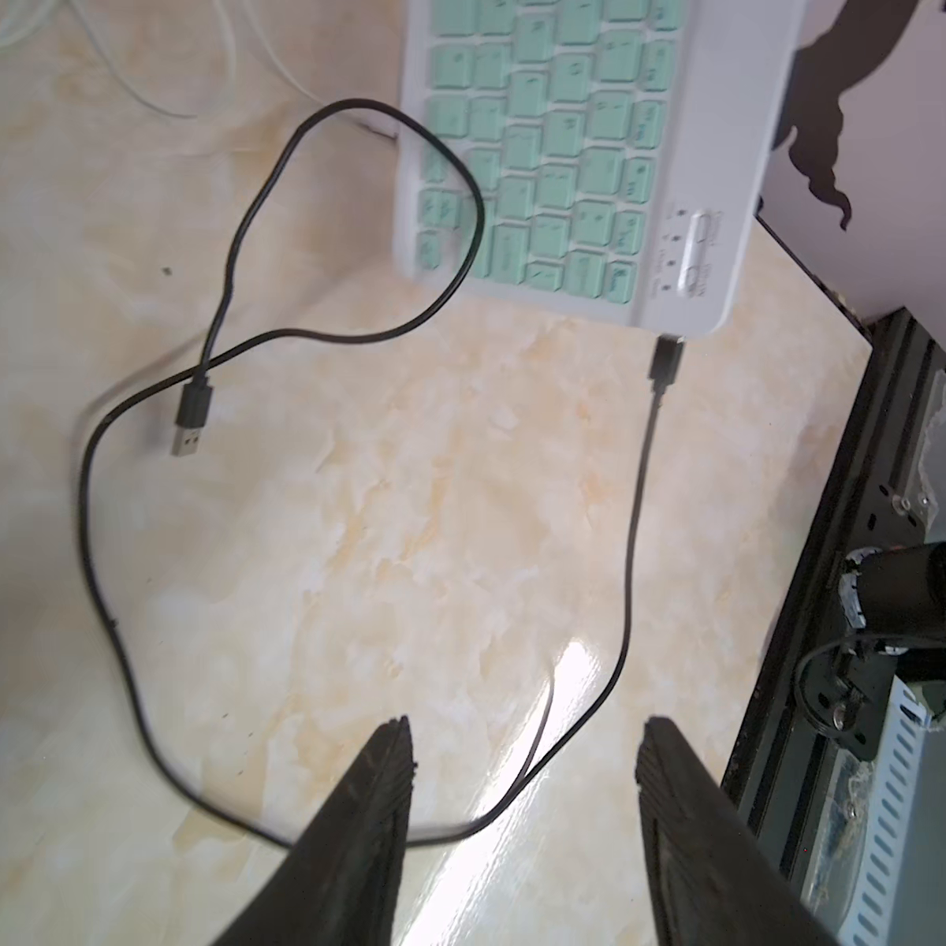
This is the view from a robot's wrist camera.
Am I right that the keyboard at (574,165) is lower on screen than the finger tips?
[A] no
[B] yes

[A] no

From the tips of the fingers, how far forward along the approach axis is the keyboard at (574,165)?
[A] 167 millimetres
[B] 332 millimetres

[A] 167 millimetres

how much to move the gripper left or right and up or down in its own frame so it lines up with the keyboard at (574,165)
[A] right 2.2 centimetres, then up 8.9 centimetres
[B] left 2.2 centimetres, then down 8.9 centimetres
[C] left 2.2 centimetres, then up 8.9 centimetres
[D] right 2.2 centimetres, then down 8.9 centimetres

[A] right 2.2 centimetres, then up 8.9 centimetres

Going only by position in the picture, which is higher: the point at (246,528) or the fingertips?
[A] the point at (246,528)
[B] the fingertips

[A] the point at (246,528)

